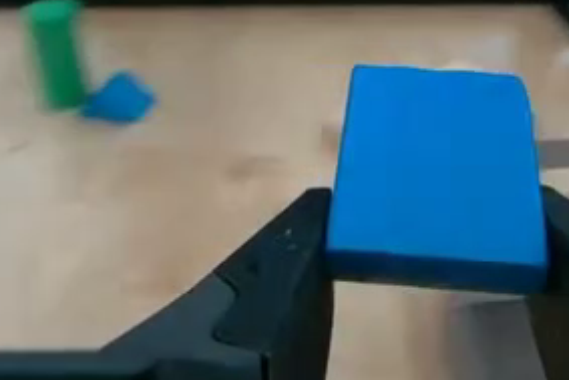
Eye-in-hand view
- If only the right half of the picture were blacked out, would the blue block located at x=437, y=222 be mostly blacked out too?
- yes
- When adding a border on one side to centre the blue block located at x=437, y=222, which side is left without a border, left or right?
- left
